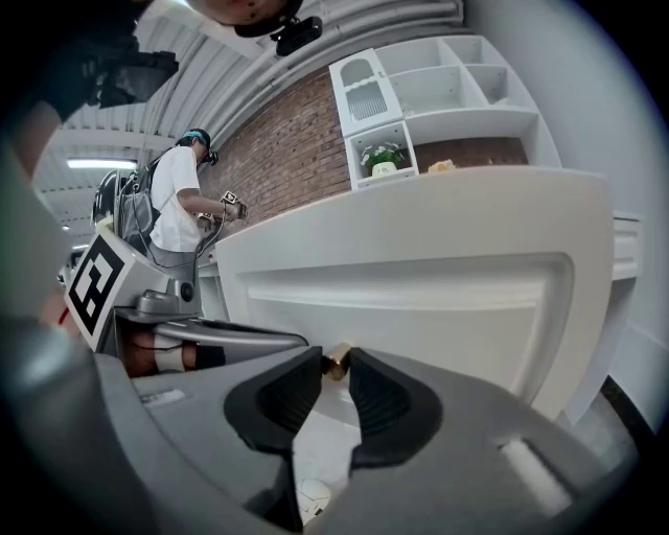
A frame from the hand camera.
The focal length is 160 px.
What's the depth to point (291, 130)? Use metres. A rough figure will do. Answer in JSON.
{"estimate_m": 1.13}

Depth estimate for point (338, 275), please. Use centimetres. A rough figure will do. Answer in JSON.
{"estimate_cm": 10}

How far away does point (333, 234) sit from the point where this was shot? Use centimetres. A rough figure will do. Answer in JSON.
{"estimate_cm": 11}

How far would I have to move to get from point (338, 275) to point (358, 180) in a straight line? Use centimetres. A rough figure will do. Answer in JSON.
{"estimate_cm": 72}

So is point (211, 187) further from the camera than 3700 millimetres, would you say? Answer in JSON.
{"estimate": false}

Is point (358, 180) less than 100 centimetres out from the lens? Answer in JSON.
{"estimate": true}

